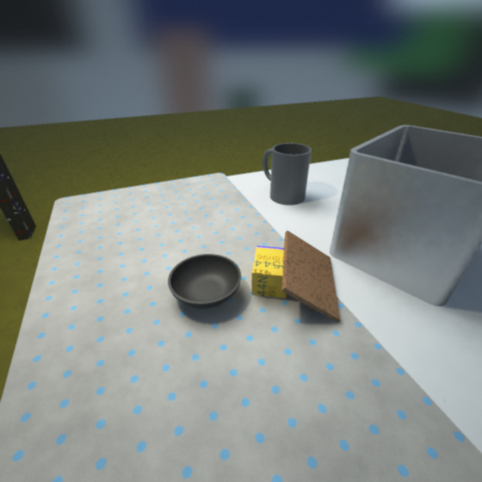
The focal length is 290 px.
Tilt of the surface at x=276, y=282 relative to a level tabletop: 90°
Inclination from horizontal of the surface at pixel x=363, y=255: 90°
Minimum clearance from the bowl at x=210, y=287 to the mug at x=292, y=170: 0.208 m
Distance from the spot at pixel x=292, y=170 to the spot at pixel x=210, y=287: 0.254 m
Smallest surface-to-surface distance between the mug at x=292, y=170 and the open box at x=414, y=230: 0.113 m
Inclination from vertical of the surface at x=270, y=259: 90°
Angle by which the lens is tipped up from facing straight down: 55°
